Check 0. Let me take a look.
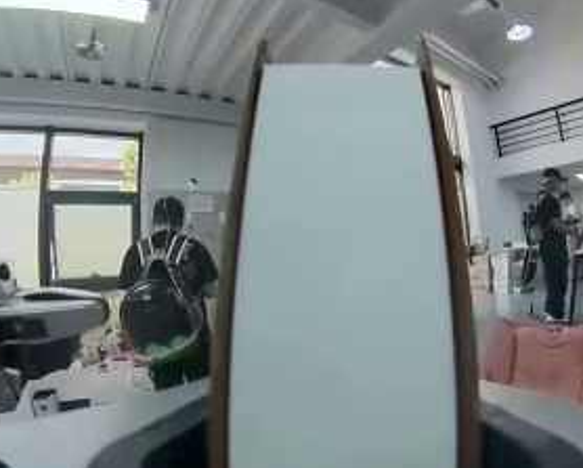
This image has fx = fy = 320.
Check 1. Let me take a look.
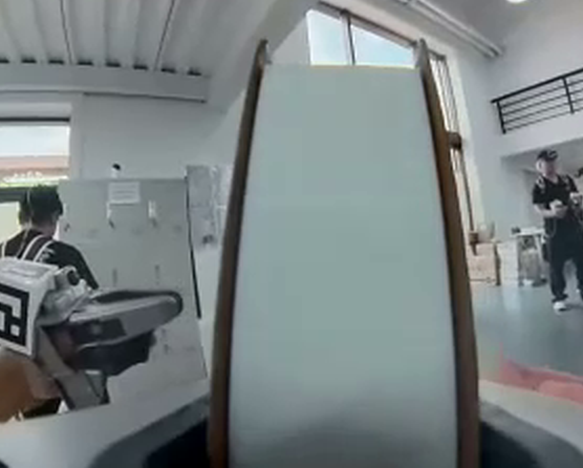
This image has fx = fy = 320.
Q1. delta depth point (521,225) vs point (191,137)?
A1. about 3.03m

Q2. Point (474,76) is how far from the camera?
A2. about 5.75m

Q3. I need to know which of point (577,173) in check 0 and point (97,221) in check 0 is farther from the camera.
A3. point (577,173) in check 0

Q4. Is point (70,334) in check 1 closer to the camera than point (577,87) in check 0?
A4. yes

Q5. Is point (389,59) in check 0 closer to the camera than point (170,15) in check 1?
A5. no

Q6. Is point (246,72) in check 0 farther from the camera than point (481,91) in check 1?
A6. no

